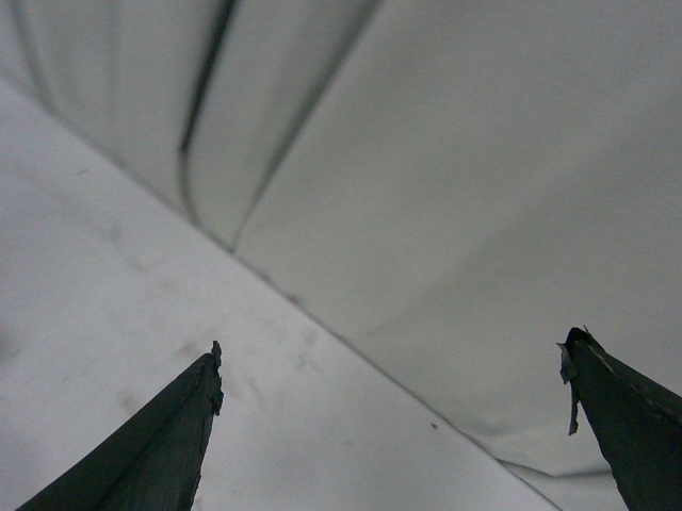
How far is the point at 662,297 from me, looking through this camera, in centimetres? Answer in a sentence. It's 21.9 cm away.
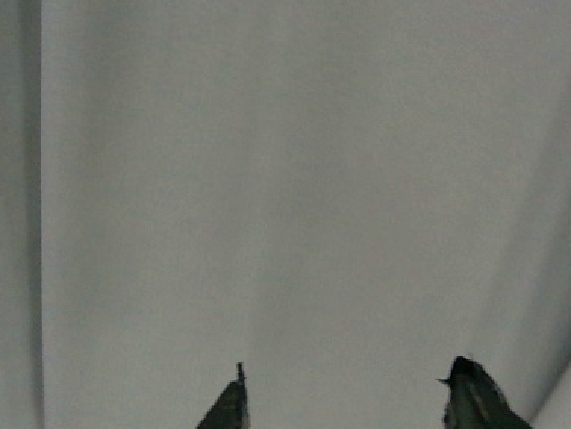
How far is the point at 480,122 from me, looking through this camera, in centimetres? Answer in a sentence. It's 30.7 cm away.
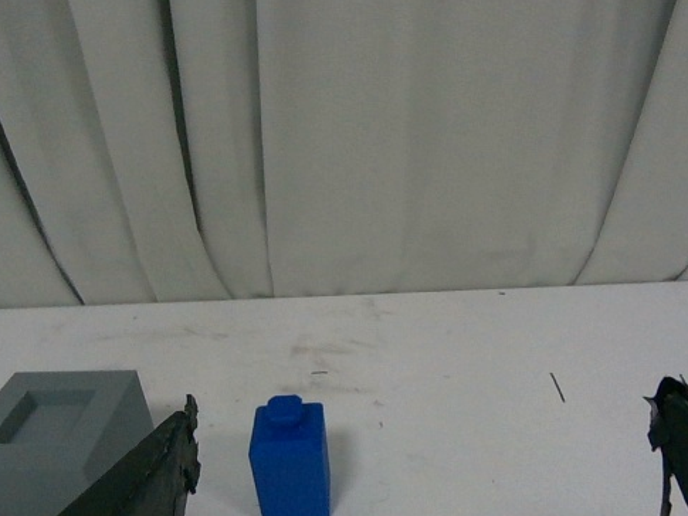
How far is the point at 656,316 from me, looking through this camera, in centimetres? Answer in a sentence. It's 56.8 cm away.
